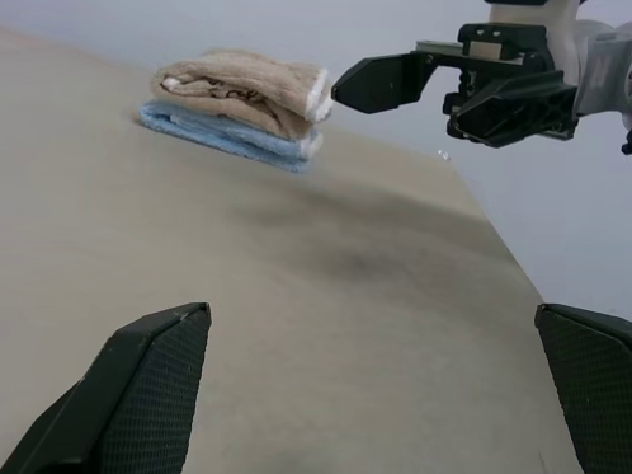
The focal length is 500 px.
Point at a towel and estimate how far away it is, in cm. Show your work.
Pixel: (217, 131)
Endpoints: (142, 121), (315, 152)
Span in pixels = sqrt((315 - 142)^2 + (152 - 121)^2) = 176 px
Real span ≈ 16.3 cm
Distance = focal length * real span / span in pixels = 500 * 16.3 / 176 = 46.3 cm
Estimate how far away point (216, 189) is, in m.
0.38
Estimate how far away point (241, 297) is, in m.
0.25
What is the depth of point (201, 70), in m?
0.43
